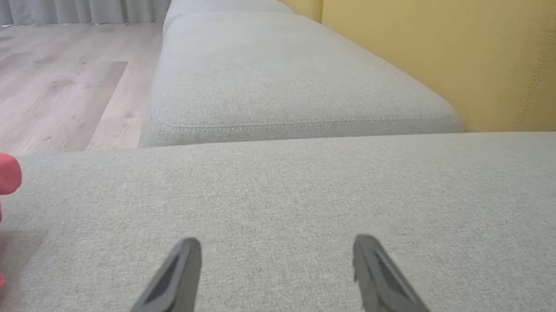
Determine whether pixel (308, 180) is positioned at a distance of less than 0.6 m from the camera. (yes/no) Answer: Yes
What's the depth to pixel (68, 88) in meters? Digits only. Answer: 1.83
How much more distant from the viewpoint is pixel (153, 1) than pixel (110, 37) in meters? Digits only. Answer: 0.58
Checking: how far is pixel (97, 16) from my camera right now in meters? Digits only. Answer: 3.45
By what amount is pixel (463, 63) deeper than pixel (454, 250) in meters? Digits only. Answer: 0.50
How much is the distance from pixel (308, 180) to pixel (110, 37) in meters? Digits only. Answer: 2.98
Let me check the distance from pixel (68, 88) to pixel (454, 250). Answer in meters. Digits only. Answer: 1.94
